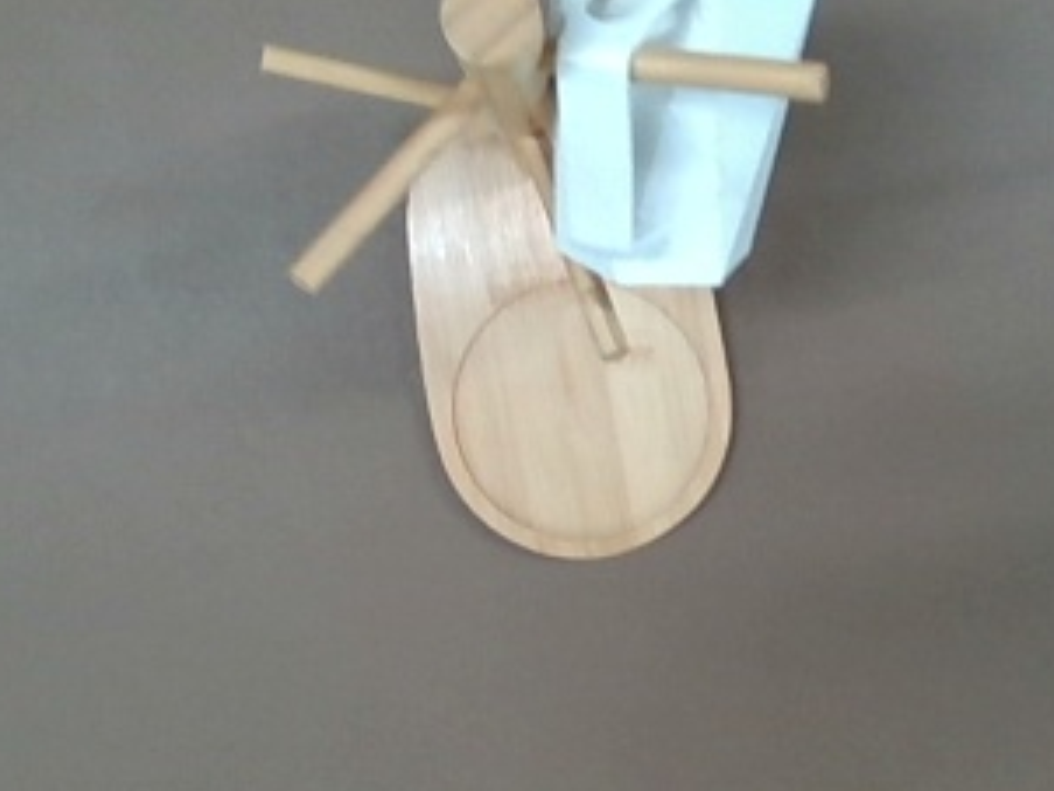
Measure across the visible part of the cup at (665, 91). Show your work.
True size: about 6.1 cm
Edges: (558, 91), (786, 91)
Apparent size = 786 - 558 = 228 px
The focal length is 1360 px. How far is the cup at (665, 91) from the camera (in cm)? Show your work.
Depth = focal length * true size / apparent size = 1360 * 6.1 / 228 = 36.4 cm
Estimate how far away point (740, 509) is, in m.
0.637
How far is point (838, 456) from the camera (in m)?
0.636
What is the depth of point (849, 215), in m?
0.626
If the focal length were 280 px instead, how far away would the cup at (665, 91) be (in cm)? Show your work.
Depth = focal length * true size / apparent size = 280 * 6.1 / 228 = 7.5 cm
